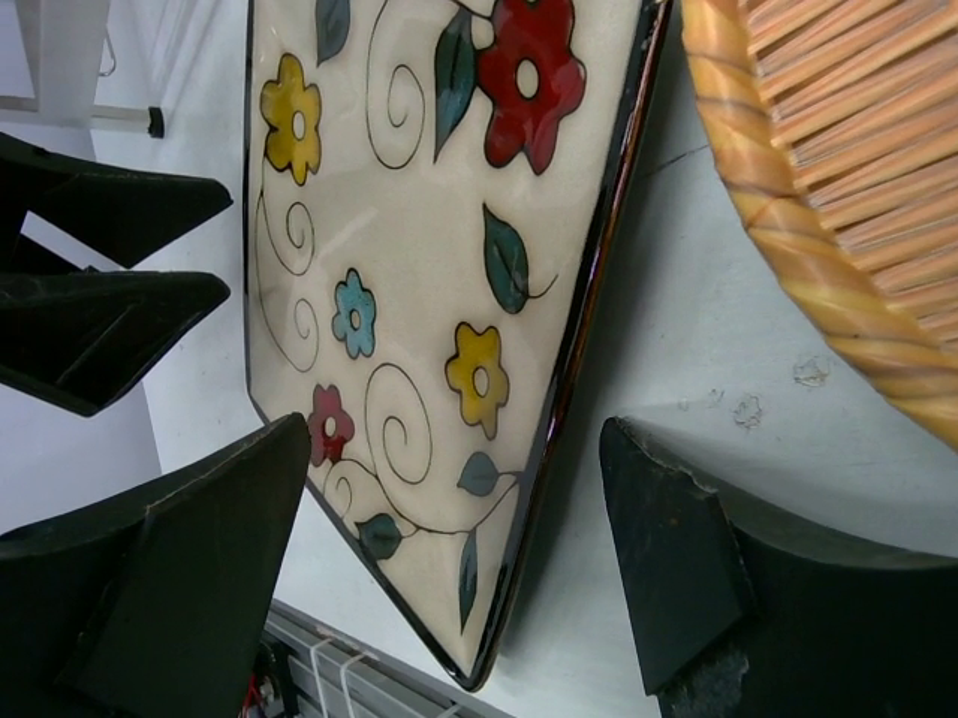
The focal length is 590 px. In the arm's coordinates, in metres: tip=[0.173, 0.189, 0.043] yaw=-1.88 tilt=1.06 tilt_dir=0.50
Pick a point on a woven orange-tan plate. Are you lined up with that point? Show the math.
Woven orange-tan plate: pixel (827, 97)
Spot straight below the gripper: (506, 419)
Gap right in the picture ≈ 0.074 m
Gap up in the picture ≈ 0.071 m
Picture right, in the arm's axes = (cos(yaw), sin(yaw)) = (cos(-1.88), sin(-1.88)) = (-0.304, -0.953)
Picture up, in the arm's axes = (-sin(yaw), cos(yaw)) = (0.953, -0.304)
Move = gap right × picture right + gap up × picture up = 0.074 × (-0.304, -0.953) + 0.071 × (0.953, -0.304) = (0.045, -0.092) m
Goal = tip + move = (0.173, 0.189) + (0.045, -0.092) = (0.218, 0.097) m
Length of the move = √(0.045² + (-0.092)²) = 0.102 m
Lined up (within 0.02 m)? 0.102 ≥ 0.02, so no
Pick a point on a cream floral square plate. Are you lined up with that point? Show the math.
Cream floral square plate: pixel (440, 145)
Spot straight below the gripper: (506, 419)
Gap right in the picture ≈ -0.035 m
Gap up in the picture ≈ 0.074 m
Picture right, in the arm's axes = (cos(yaw), sin(yaw)) = (cos(-1.88), sin(-1.88)) = (-0.304, -0.953)
Picture up, in the arm's axes = (-sin(yaw), cos(yaw)) = (0.953, -0.304)
Move = gap right × picture right + gap up × picture up = -0.035 × (-0.304, -0.953) + 0.074 × (0.953, -0.304) = (0.081, 0.011) m
Goal = tip + move = (0.173, 0.189) + (0.081, 0.011) = (0.254, 0.200) m
Length of the move = √(0.081² + 0.011²) = 0.082 m
Lined up (within 0.02 m)? 0.082 ≥ 0.02, so no
